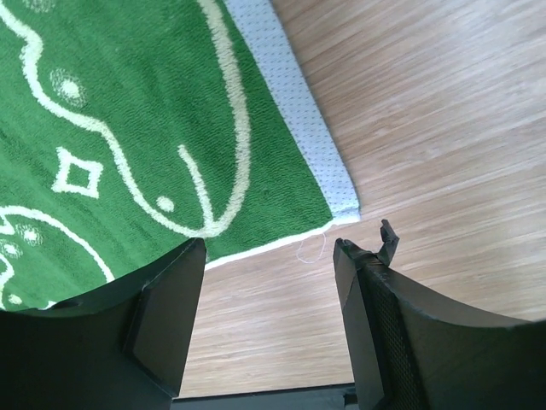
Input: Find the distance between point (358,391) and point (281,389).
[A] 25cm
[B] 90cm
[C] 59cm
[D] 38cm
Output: [A] 25cm
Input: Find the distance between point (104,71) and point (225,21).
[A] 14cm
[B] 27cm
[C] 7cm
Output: [C] 7cm
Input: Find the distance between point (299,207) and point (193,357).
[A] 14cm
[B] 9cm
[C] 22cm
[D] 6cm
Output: [C] 22cm
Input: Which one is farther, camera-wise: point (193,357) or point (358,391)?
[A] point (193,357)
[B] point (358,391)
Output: [A] point (193,357)
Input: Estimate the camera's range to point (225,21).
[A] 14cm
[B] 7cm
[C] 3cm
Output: [A] 14cm
